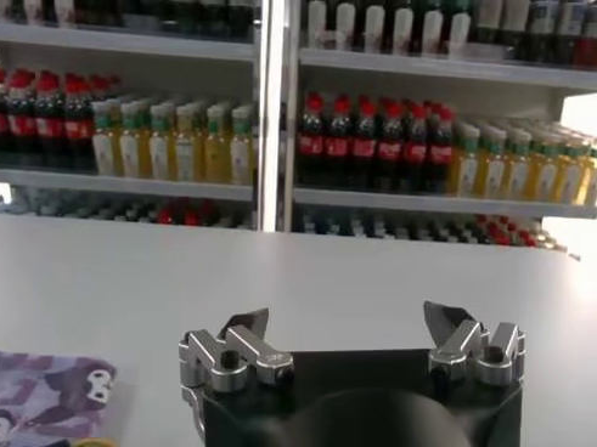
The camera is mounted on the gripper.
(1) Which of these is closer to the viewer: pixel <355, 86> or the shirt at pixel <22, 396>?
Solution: shirt at pixel <22, 396>
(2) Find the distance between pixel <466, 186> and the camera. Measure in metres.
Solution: 1.076
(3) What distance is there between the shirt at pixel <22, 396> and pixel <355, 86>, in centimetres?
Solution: 125.9
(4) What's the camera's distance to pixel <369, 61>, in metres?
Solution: 1.000
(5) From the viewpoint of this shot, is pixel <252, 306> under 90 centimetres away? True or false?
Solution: True.
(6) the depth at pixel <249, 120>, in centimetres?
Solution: 108.6
